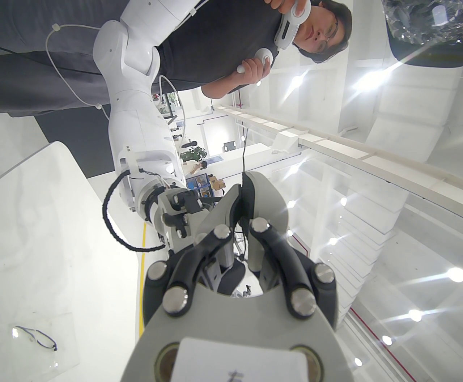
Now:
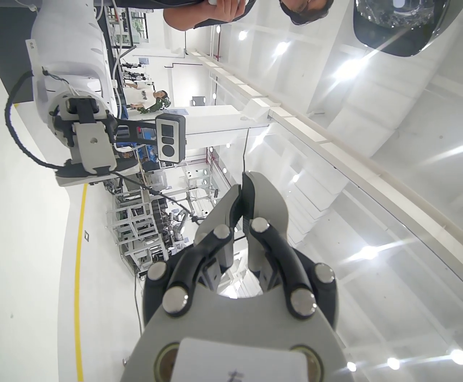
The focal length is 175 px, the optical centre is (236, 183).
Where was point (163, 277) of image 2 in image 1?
on the gripper
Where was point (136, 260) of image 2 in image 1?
hidden
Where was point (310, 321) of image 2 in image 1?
on the gripper
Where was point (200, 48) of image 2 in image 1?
[224, 102]
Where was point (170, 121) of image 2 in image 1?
moved
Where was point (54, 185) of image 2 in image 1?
[120, 247]
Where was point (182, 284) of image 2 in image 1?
on the gripper
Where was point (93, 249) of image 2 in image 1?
hidden
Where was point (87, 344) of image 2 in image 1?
out of view
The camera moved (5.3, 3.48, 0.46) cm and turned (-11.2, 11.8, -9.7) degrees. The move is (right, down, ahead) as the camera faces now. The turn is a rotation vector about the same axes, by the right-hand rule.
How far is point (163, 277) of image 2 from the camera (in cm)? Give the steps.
Same point in image 1: it moves with the camera, so can't triangulate
Estimated depth ≈ 7.0 cm
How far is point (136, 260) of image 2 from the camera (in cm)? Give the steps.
Same point in image 1: hidden, so can't triangulate
Estimated depth ≈ 388.5 cm
